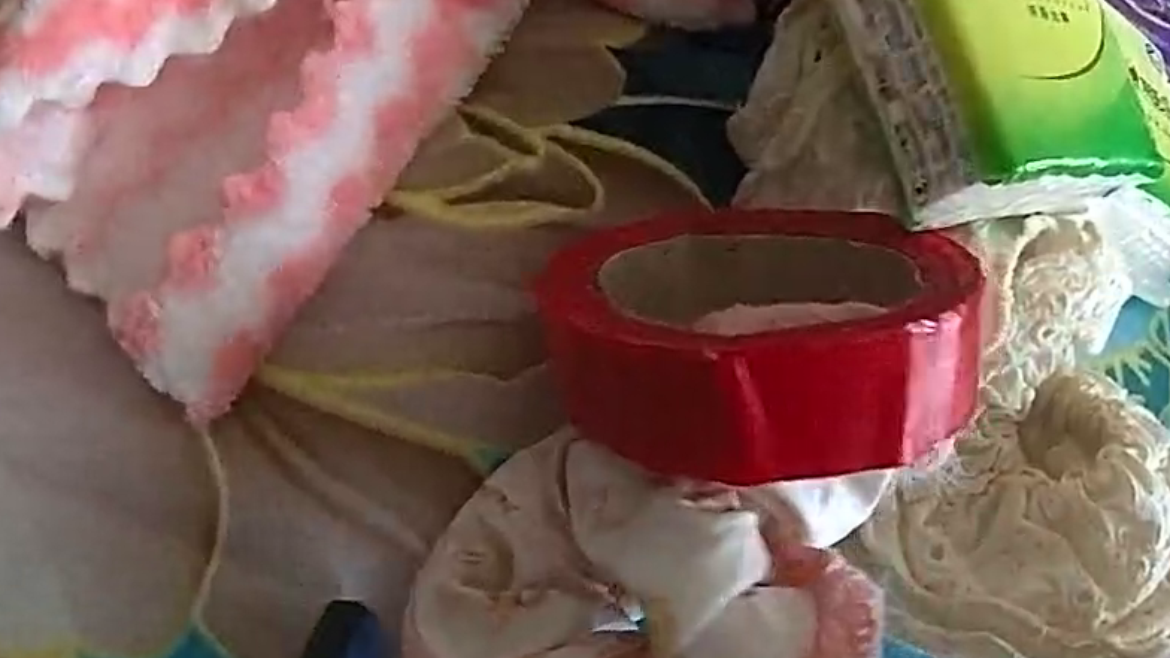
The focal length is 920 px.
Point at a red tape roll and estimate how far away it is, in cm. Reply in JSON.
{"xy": [879, 384], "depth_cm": 8.8}
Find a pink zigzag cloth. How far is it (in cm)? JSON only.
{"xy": [257, 21], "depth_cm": 11.9}
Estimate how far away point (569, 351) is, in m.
0.103
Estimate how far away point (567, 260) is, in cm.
11.6
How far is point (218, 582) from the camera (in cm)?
12.1
